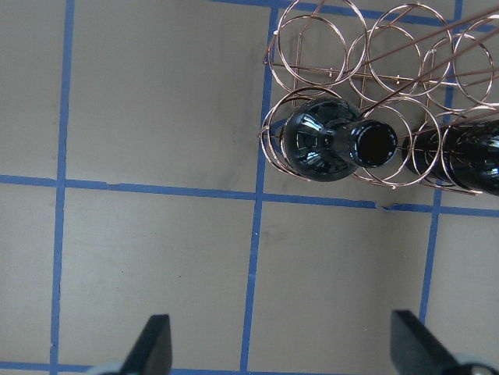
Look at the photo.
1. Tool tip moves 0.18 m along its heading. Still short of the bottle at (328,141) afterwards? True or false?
False
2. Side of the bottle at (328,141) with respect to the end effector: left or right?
right
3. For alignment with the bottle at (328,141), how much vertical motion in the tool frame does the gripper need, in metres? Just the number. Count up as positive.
0.083
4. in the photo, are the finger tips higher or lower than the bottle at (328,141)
Lower
